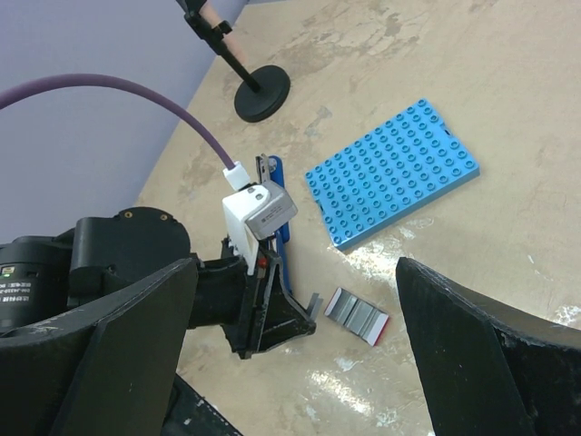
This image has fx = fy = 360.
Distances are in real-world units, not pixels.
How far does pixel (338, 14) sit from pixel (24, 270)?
~620mm.
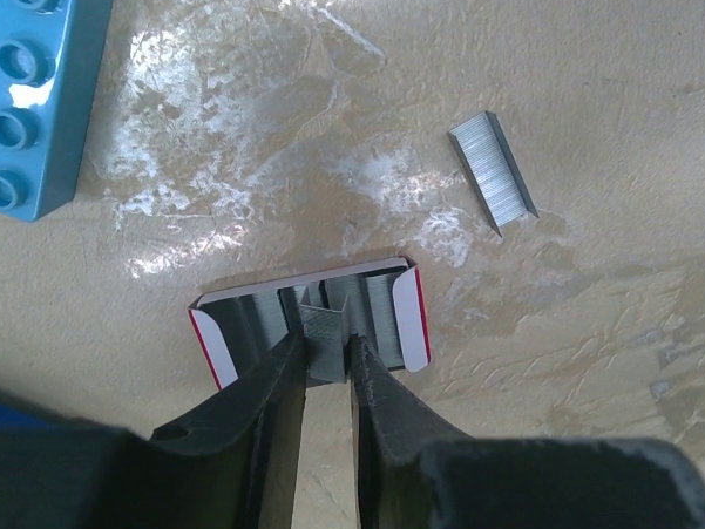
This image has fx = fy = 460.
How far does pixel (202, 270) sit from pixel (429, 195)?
~76mm.
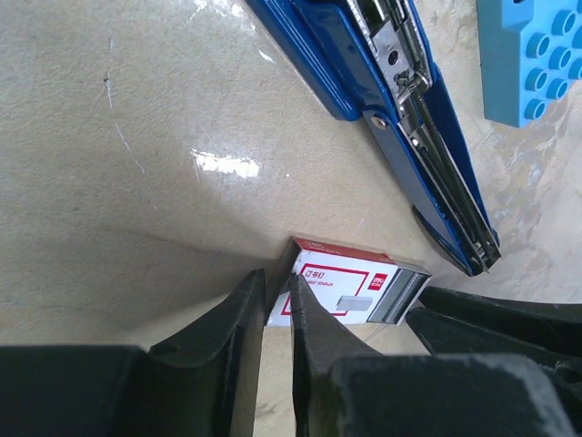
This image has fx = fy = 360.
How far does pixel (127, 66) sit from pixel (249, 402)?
~97mm.
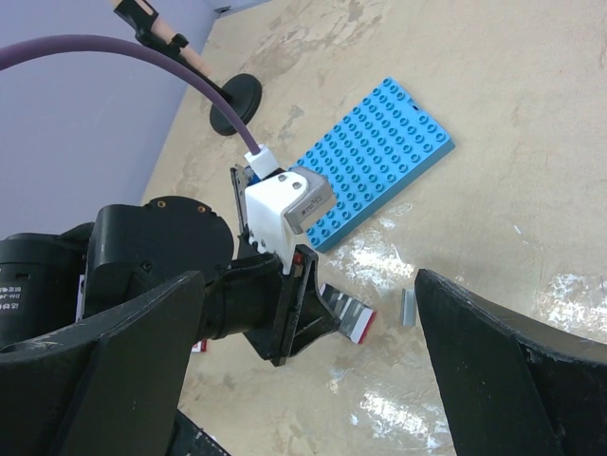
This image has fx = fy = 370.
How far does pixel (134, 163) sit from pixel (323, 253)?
~519mm.
